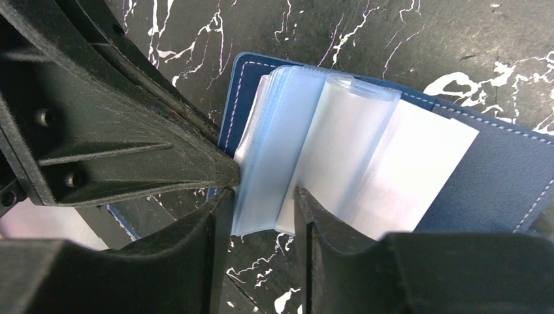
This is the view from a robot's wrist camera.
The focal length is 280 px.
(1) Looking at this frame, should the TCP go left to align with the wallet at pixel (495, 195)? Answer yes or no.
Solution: No.
